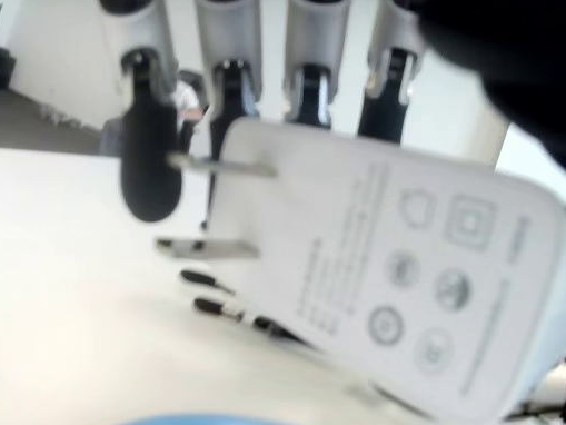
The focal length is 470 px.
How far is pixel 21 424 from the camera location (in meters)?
0.163

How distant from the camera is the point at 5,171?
19.00 inches

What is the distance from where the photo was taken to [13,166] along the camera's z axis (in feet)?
1.712

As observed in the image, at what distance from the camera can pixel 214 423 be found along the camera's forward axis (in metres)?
0.203

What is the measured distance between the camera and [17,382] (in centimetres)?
18.7

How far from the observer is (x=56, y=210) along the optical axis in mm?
446
